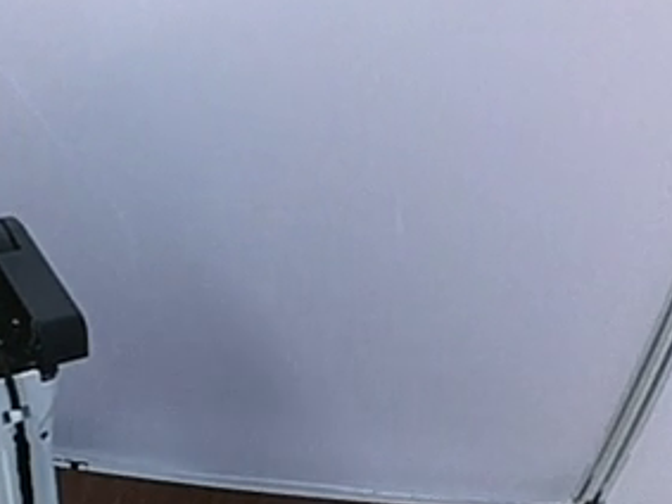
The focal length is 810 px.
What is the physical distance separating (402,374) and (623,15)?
17.51 inches

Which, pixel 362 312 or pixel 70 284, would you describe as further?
pixel 362 312

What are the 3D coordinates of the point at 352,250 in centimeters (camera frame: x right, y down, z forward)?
(1.7, -0.1, 80.6)

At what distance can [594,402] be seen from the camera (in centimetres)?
93.9

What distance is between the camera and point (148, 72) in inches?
27.64

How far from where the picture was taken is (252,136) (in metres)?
0.741

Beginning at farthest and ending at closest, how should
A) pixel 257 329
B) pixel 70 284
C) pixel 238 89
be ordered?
pixel 257 329 → pixel 70 284 → pixel 238 89

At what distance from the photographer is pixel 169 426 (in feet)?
2.867

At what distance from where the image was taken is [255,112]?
732 mm

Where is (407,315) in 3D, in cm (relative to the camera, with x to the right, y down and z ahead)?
(7.5, 6.6, 84.8)

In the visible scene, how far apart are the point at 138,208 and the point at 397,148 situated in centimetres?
25.3

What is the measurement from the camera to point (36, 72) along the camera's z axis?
68.6cm

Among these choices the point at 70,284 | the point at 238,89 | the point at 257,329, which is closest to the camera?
the point at 238,89

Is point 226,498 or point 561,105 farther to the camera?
point 226,498

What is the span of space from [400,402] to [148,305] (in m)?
0.301

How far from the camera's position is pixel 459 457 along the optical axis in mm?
944

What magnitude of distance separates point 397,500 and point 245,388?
22.2cm

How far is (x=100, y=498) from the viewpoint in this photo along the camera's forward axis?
79.0 cm

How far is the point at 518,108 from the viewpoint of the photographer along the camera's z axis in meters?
0.761

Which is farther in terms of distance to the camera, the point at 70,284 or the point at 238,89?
the point at 70,284

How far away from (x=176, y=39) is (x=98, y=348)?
335mm

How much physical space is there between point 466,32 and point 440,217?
187 millimetres

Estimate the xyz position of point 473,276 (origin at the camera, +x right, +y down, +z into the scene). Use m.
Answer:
(0.144, 0.026, 0.836)
